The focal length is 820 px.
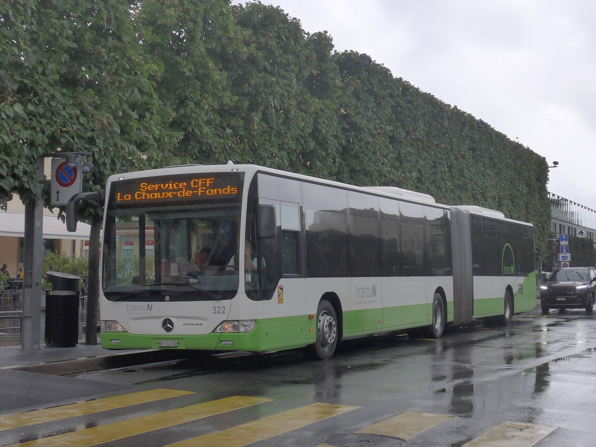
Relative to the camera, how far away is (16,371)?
11.0 metres

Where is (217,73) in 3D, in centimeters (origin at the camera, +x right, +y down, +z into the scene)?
(-185, -342, 1863)

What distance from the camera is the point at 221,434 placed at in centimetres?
717

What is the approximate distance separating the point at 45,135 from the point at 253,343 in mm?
4764

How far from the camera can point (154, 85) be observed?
642 inches

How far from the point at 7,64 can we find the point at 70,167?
5.99ft

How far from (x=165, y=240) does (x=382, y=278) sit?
5246 millimetres

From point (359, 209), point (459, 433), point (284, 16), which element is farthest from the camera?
point (284, 16)

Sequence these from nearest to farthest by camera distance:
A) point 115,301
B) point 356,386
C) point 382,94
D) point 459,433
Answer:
point 459,433
point 356,386
point 115,301
point 382,94

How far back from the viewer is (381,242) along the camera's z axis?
621 inches

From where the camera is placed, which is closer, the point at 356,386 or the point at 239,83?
the point at 356,386

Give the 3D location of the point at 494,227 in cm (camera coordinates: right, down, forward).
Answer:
(557, 11, 2311)

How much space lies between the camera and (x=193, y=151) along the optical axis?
727 inches

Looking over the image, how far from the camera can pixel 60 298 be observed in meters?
14.0

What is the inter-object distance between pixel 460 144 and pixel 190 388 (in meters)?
26.6

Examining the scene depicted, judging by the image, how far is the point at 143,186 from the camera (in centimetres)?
1227

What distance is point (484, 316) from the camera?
71.4 feet

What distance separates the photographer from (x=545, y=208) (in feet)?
155

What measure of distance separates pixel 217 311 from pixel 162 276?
1.04 metres

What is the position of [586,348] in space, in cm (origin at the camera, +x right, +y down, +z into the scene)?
(546, 237, 1550)

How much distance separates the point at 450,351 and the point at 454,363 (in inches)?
89.9

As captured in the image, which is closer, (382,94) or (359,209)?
(359,209)

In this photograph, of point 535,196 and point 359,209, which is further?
point 535,196
